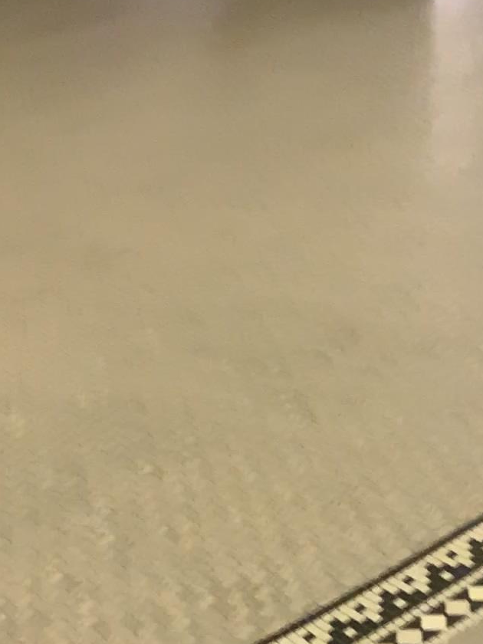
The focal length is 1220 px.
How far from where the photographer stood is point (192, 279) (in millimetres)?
3840

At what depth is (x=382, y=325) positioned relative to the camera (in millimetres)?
3385

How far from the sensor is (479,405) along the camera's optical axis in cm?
288

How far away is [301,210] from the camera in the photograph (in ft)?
14.4

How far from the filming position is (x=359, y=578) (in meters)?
2.24

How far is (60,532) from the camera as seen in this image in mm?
2486

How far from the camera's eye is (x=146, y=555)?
2.37 metres

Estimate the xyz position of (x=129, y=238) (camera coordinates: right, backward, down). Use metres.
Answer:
(-0.38, -4.24, -0.28)

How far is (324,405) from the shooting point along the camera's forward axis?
2.94 m

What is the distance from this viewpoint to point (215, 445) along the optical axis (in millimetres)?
2790
